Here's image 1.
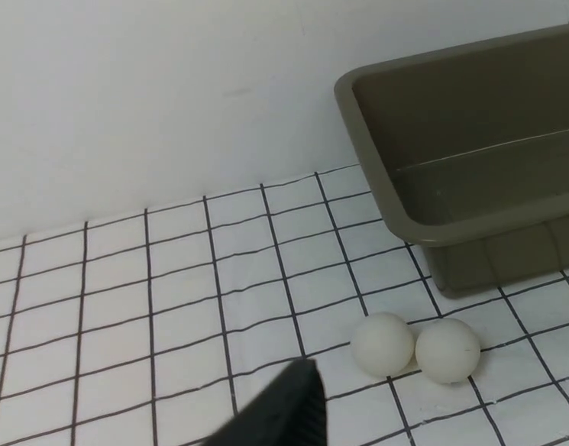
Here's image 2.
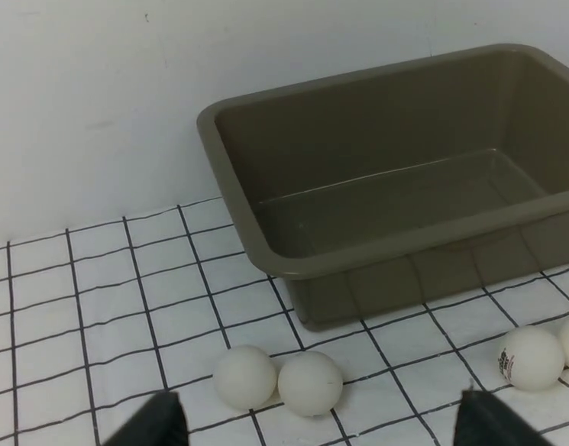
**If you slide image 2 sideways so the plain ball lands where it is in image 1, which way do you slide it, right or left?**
Right

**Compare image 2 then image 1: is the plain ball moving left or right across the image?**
Right

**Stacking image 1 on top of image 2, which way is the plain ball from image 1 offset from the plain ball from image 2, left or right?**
Right

